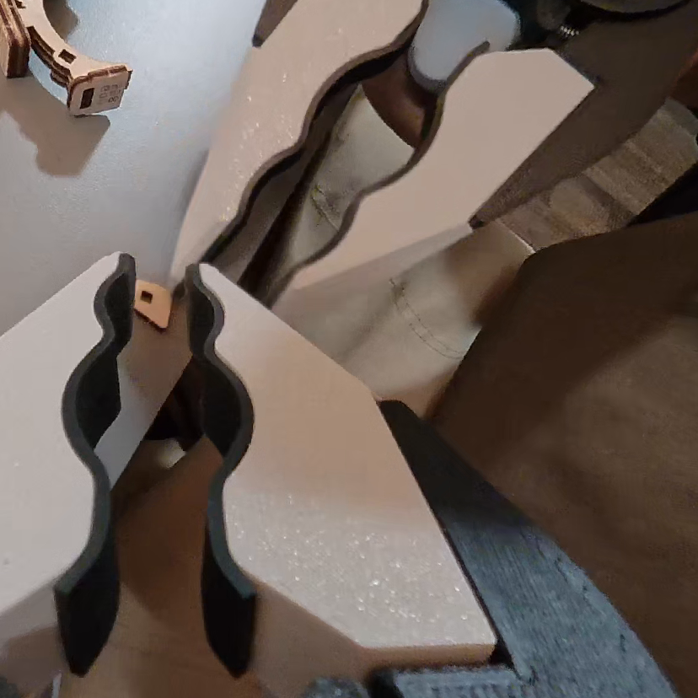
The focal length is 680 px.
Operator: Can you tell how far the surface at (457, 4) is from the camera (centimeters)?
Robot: 18.8
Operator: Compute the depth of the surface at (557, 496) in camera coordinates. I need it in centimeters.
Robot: 24.9
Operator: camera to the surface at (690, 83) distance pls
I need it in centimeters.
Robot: 30.6
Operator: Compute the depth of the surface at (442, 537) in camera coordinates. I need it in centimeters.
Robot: 8.1
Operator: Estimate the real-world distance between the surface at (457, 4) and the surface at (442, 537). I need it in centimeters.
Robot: 15.5
